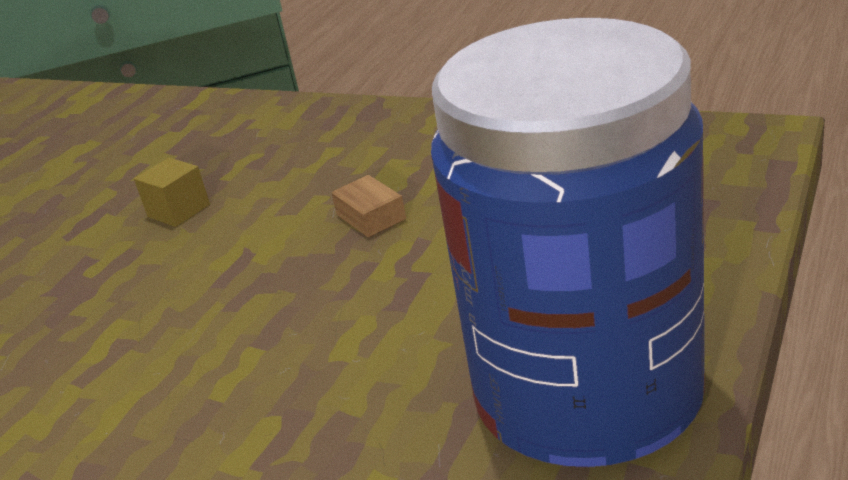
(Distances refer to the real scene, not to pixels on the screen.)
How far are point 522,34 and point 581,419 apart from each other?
112mm

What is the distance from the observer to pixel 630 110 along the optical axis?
0.787 ft

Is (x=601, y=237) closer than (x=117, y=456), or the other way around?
(x=601, y=237)

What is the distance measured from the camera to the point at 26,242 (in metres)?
0.48

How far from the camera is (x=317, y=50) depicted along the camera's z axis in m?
3.06

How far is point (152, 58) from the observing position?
5.656ft

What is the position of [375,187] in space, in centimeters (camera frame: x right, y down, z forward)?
(-2.2, -2.3, 44.2)

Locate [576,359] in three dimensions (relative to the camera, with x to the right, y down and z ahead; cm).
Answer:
(4.2, 3.3, 27.4)

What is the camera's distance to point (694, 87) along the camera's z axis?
8.060ft

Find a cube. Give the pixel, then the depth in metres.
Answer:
(172, 191), 0.461 metres

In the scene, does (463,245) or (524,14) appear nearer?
(463,245)

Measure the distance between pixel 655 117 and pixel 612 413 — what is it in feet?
0.29

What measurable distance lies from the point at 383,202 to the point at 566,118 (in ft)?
0.65

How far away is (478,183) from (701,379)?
0.337 ft

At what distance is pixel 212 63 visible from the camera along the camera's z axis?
1.76 m

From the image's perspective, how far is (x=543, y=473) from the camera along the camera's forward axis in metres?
0.30

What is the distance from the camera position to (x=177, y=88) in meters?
0.61

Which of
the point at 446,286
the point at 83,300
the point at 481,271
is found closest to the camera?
the point at 481,271
